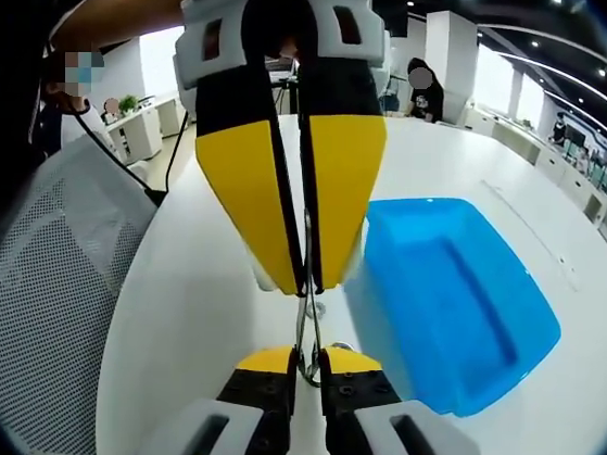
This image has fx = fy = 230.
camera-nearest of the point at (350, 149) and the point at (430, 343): the point at (350, 149)
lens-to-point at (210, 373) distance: 4.9 inches
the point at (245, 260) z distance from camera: 8.1 inches
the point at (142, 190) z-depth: 10.4 inches
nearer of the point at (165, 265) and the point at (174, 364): the point at (174, 364)
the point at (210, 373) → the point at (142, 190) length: 10.4 inches
